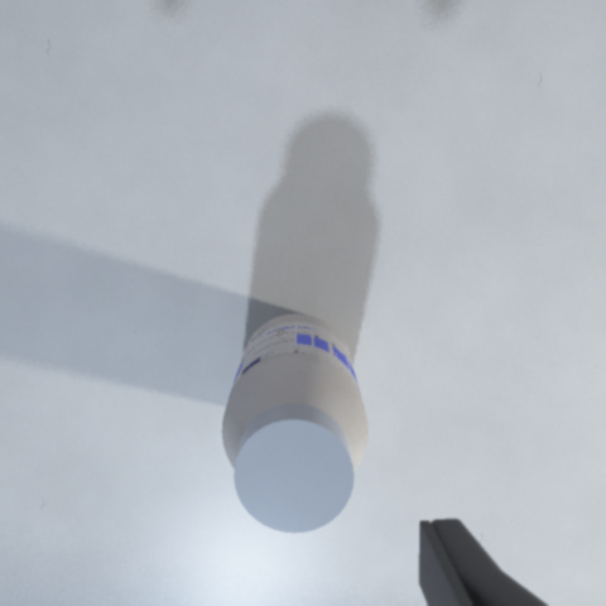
> How far is the bottle from the end of the gripper fingers (centimetres)? No need to be exact. Write numbers in words.
Six centimetres
> need the TCP aimed at the spot at (564, 68), camera frame up or down?
Up
> In image terms, is the spot at (126, 106) left of the end effector? True or false?
True
> The spot at (462, 147) - right of the hand or not? True or false?
True
> How far must I translate sideways so my jaws align with the spot at (564, 68) (centimetres)? No need to be exact. Write numbers in words.
Right by twelve centimetres
> Suppose you drive the end effector forward by 7 centimetres. Would you still come up short of the spot at (564, 68)? True or false?
True
> Ignoring left-right and up-down, how far ahead of the fingers along the gripper's pointing direction is the spot at (462, 147) (centimetres)? No need to be exact. Write numbers in words.
Fifteen centimetres
